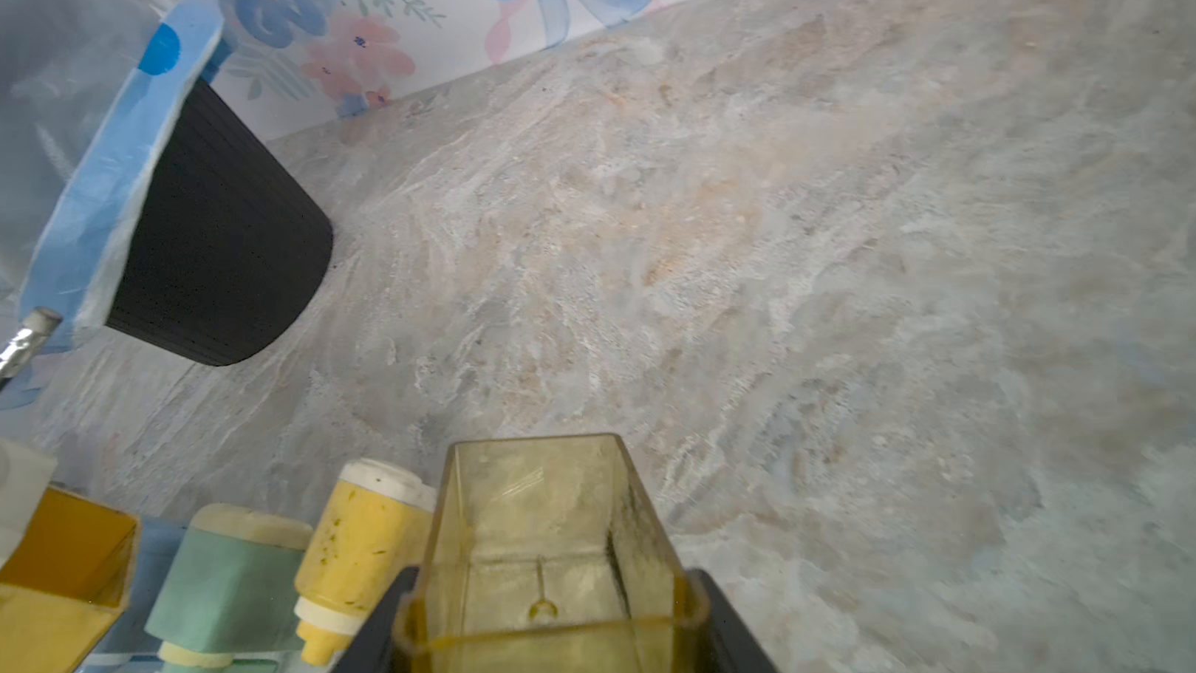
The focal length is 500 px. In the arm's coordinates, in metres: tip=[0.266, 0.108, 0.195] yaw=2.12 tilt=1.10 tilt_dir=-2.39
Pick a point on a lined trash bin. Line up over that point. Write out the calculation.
Lined trash bin: pixel (210, 236)
Going straight down, the gripper lands at: (706, 646)
Gap right in the picture ≈ -0.323 m
Gap up in the picture ≈ 0.249 m
Picture right, in the arm's axes = (cos(yaw), sin(yaw)) = (cos(2.12), sin(2.12)) = (-0.522, 0.853)
Picture up, in the arm's axes = (-sin(yaw), cos(yaw)) = (-0.853, -0.522)
Move = gap right × picture right + gap up × picture up = -0.323 × (-0.522, 0.853) + 0.249 × (-0.853, -0.522) = (-0.044, -0.405) m
New position = tip + move = (0.266, 0.108) + (-0.044, -0.405) = (0.222, -0.297) m
Length of the move = √((-0.044)² + (-0.405)²) = 0.407 m
Lined up already (within 0.02 m)? 0.407 ≥ 0.02, so no
